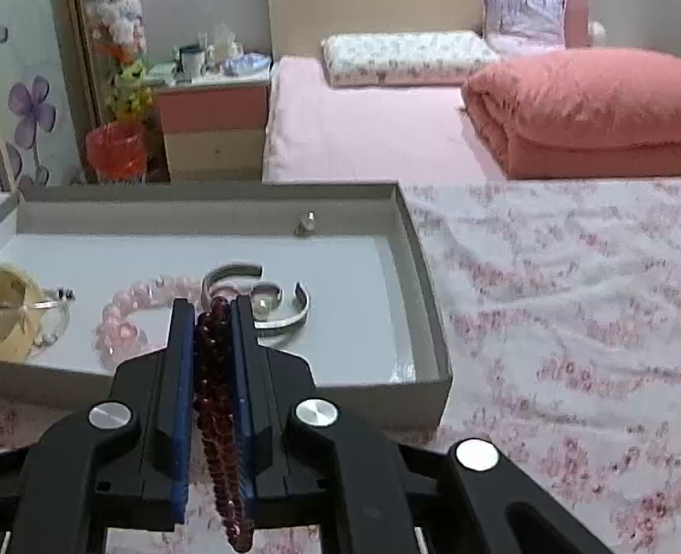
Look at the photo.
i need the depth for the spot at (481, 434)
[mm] 248 millimetres
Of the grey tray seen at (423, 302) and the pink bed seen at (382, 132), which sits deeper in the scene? The pink bed
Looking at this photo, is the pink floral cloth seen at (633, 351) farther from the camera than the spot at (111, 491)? Yes
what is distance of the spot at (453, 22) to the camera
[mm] 2016 millimetres
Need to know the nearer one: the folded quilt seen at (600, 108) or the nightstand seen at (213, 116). The folded quilt
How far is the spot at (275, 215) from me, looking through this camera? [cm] 40.1 centimetres
